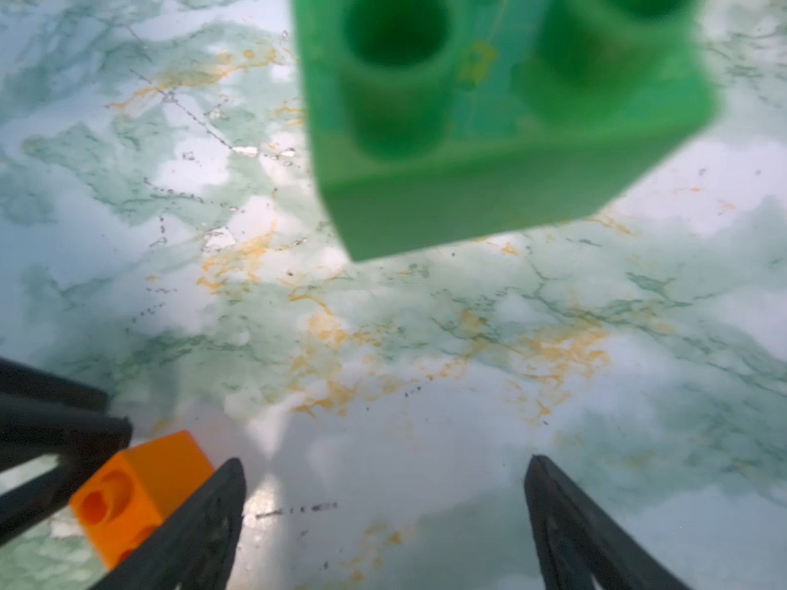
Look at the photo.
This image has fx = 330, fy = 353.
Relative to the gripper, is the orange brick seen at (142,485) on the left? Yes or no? Yes
